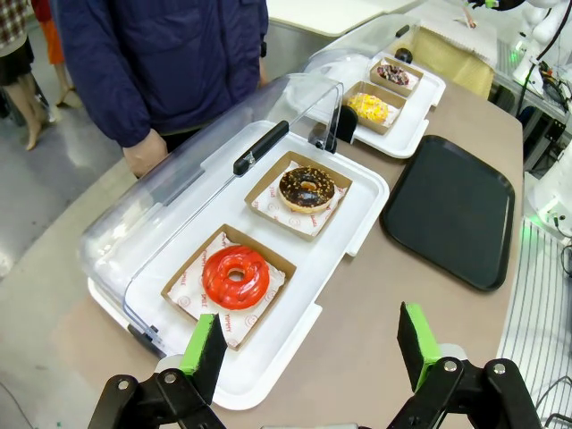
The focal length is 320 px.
Edge to edge, how wide is the donut at x=233, y=294?
Measured across, the donut at x=233, y=294 comes to 8.9 cm.
Give me the range from the camera to the white tray at x=251, y=370.
The distance from the camera to the white tray at x=251, y=370 is 38.1 cm.
In this picture, how far from the camera is the donut at x=233, y=294?
The donut at x=233, y=294 sits 40.6 cm from the camera.
For this image, determine the depth of the black tray at x=450, y=207.
The z-distance from the camera to the black tray at x=450, y=207 is 58.5 cm.
